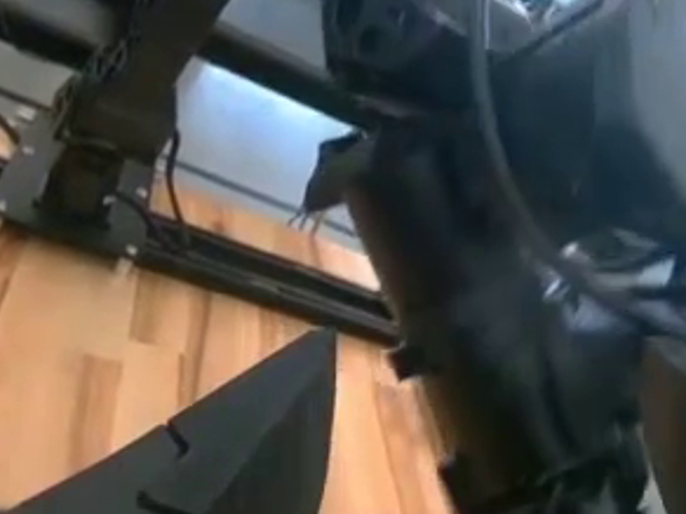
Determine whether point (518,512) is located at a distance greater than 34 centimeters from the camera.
no
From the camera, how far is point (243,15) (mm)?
Its depth is about 1046 millimeters.
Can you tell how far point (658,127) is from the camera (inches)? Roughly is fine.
Maybe 7 inches.
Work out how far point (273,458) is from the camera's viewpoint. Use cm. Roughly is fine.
The depth is 8 centimeters.
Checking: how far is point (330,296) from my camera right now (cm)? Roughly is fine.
It's roughly 80 centimeters from the lens.
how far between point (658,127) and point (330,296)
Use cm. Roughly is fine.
Close to 63 centimeters.
